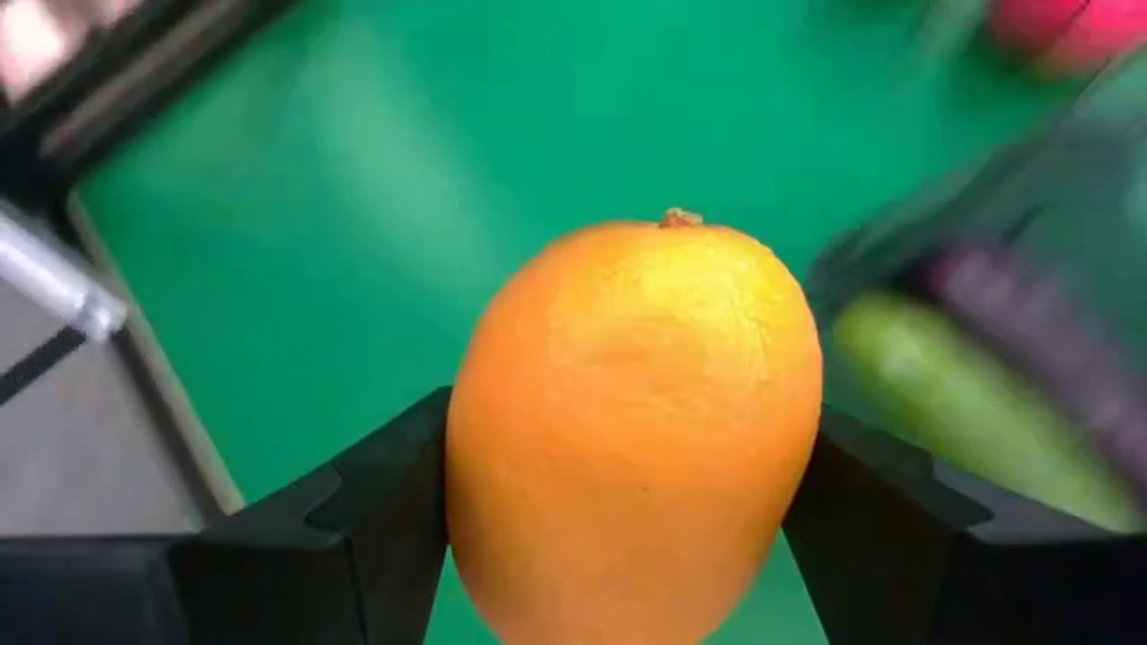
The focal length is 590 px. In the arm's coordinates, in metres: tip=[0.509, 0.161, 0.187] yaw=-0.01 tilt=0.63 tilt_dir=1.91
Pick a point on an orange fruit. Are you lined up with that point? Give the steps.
Orange fruit: pixel (637, 430)
Going straight down, the gripper lands at: (629, 421)
Gap right in the picture ~ 0.006 m
Gap up in the picture ~ -0.003 m
Picture right, in the arm's axes = (cos(yaw), sin(yaw)) = (cos(-0.01), sin(-0.01)) = (1.000, -0.010)
Picture up, in the arm's axes = (-sin(yaw), cos(yaw)) = (0.010, 1.000)
Move = gap right * picture right + gap up * picture up = 0.006 * (1.000, -0.010) + (-0.003) * (0.010, 1.000) = (0.006, -0.003) m
Target = tip + move = (0.509, 0.161) + (0.006, -0.003) = (0.515, 0.158) m
Distance to move = sqrt(0.006**2 + (-0.003)**2) = 0.007 m
Lined up (within 0.02 m)? 0.007 < 0.02, so yes
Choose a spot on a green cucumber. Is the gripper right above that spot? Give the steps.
Green cucumber: pixel (932, 404)
Going straight down, the gripper lands at: (629, 421)
Gap right in the picture ~ 0.100 m
Gap up in the picture ~ 0.014 m
Picture right, in the arm's axes = (cos(yaw), sin(yaw)) = (cos(-0.01), sin(-0.01)) = (1.000, -0.010)
Picture up, in the arm's axes = (-sin(yaw), cos(yaw)) = (0.010, 1.000)
Move = gap right * picture right + gap up * picture up = 0.100 * (1.000, -0.010) + 0.014 * (0.010, 1.000) = (0.100, 0.013) m
Target = tip + move = (0.509, 0.161) + (0.100, 0.013) = (0.609, 0.174) m
Distance to move = sqrt(0.100**2 + 0.013**2) = 0.101 m
Lined up (within 0.02 m)? 0.101 >= 0.02, so no
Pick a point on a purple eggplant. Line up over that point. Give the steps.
Purple eggplant: pixel (1022, 305)
Going straight down, the gripper lands at: (629, 421)
Gap right in the picture ~ 0.138 m
Gap up in the picture ~ 0.053 m
Picture right, in the arm's axes = (cos(yaw), sin(yaw)) = (cos(-0.01), sin(-0.01)) = (1.000, -0.010)
Picture up, in the arm's axes = (-sin(yaw), cos(yaw)) = (0.010, 1.000)
Move = gap right * picture right + gap up * picture up = 0.138 * (1.000, -0.010) + 0.053 * (0.010, 1.000) = (0.139, 0.052) m
Target = tip + move = (0.509, 0.161) + (0.139, 0.052) = (0.648, 0.213) m
Distance to move = sqrt(0.139**2 + 0.052**2) = 0.148 m
Lined up already (within 0.02 m)? 0.148 >= 0.02, so no
